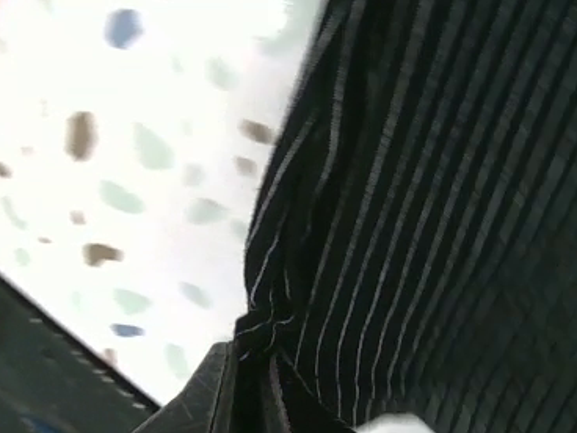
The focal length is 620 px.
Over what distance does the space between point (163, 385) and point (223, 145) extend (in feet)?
0.357

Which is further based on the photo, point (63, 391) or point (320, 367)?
point (63, 391)

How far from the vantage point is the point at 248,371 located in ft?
0.413

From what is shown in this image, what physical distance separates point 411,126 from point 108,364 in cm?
16.6

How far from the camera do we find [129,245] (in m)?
0.237

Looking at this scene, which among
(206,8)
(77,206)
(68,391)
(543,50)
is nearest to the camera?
(543,50)

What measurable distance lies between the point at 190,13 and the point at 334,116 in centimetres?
5.6

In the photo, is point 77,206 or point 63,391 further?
point 63,391

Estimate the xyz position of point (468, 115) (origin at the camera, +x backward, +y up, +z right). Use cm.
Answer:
(-18.0, 2.8, 5.0)

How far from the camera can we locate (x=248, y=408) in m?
0.121

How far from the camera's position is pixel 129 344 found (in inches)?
9.96

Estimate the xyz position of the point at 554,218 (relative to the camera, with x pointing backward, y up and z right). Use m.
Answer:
(-0.177, -0.001, 0.074)

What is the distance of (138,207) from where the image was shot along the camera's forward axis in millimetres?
228

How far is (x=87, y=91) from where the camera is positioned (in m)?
0.224

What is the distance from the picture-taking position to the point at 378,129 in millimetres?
188

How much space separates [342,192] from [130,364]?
4.99 inches

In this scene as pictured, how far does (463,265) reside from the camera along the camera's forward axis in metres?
0.191

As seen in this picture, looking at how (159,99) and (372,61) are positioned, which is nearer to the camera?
(372,61)

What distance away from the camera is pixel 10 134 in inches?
9.81

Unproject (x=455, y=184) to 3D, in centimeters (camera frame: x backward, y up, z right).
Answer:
(-18.6, 0.9, 4.9)

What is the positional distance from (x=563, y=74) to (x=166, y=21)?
0.386 feet

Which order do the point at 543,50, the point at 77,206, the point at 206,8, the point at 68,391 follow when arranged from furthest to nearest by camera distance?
1. the point at 68,391
2. the point at 77,206
3. the point at 206,8
4. the point at 543,50
